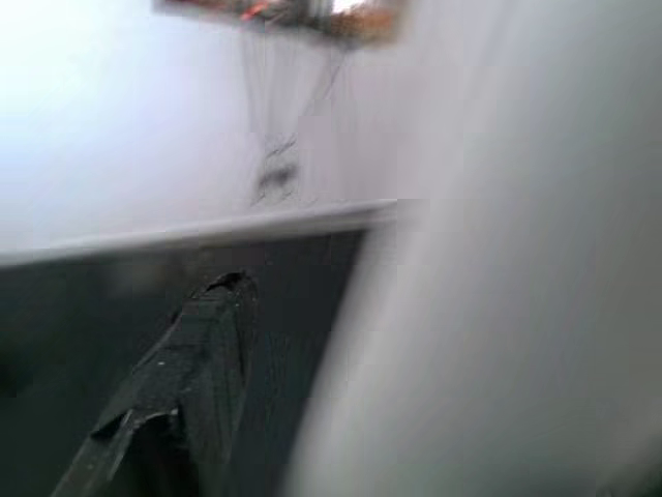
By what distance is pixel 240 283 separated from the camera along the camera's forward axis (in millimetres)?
98

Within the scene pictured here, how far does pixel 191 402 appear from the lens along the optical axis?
0.207ft

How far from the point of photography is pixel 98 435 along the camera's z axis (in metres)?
0.061

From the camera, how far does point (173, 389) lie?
2.48 inches
